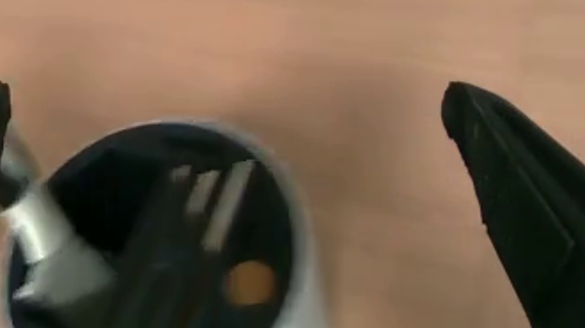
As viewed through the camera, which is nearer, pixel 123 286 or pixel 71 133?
pixel 123 286

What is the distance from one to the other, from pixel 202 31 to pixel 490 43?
0.301 m

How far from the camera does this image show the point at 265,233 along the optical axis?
0.285 meters

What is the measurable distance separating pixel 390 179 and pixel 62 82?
38.2 centimetres

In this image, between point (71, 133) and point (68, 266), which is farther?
point (71, 133)

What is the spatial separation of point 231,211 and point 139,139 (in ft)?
0.239

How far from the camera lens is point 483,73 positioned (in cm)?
57.5

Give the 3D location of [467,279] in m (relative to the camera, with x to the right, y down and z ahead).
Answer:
(0.124, 0.084, 0.465)

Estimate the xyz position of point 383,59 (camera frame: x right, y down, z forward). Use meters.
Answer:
(0.089, -0.105, 0.600)

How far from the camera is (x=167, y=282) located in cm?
26.8

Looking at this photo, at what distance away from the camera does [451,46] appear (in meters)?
0.598

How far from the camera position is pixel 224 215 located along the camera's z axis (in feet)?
0.939

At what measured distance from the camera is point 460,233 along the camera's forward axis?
0.486 metres

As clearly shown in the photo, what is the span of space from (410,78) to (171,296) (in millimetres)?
385

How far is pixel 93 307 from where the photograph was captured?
26.9 centimetres

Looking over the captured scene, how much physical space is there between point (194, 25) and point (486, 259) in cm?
39.7

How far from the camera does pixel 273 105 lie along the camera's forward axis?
22.86 inches

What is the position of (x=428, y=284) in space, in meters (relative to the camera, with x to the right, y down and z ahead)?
(0.097, 0.089, 0.464)

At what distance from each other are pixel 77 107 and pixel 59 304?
38.8cm

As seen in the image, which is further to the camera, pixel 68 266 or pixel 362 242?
pixel 362 242

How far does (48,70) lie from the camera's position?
65.3 centimetres
